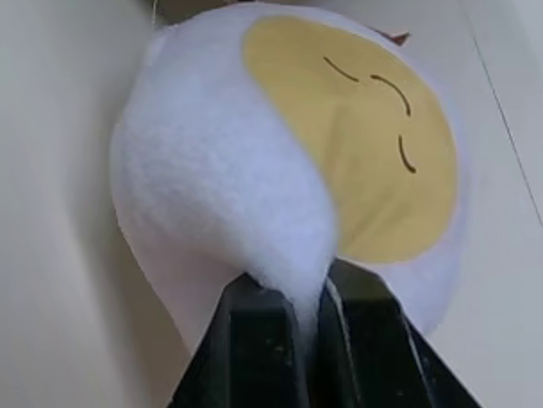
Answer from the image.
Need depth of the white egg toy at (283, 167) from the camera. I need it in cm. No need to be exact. 10 cm.
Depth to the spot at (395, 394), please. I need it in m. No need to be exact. 0.07 m.
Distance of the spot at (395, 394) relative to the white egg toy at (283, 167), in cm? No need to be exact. 4 cm.
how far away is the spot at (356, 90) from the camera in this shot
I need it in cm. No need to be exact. 13 cm.
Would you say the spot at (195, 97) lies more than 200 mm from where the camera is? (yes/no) No.
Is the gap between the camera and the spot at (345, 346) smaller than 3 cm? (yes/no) No.
